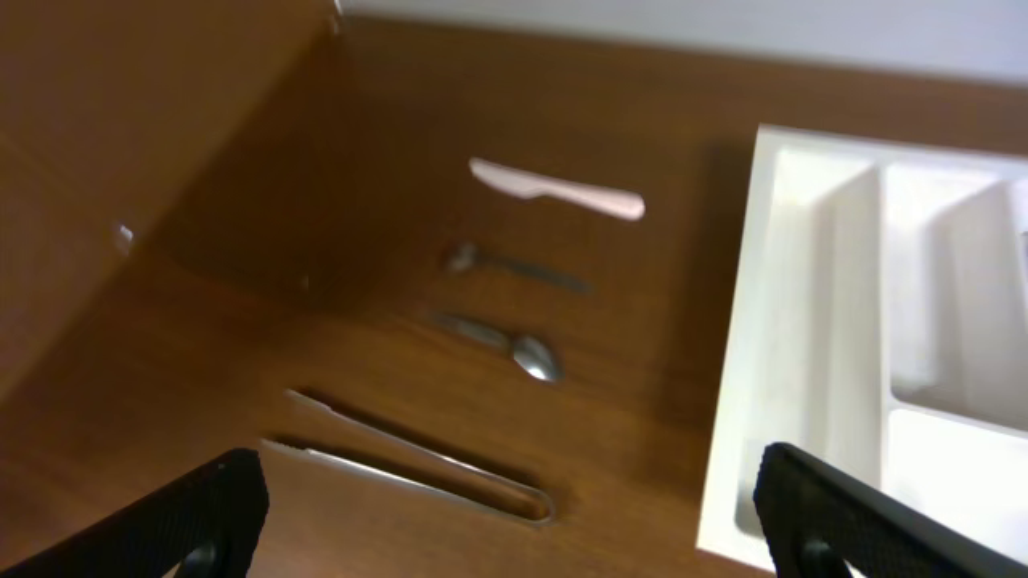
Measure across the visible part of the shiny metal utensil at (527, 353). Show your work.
Physical size ~ 9.5 cm
Endpoints: (463, 318), (563, 373)
Size in pixels = sqrt((563 - 463)**2 + (373 - 318)**2) = 114 px
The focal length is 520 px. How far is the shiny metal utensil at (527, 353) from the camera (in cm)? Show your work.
Distance = focal length * physical size / size in pixels = 520 * 9.5 / 114 = 43.3 cm
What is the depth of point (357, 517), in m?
0.364
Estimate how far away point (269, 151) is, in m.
0.572
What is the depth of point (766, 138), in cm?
42.7
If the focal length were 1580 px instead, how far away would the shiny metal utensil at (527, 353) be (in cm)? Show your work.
Distance = focal length * physical size / size in pixels = 1580 * 9.5 / 114 = 131.7 cm
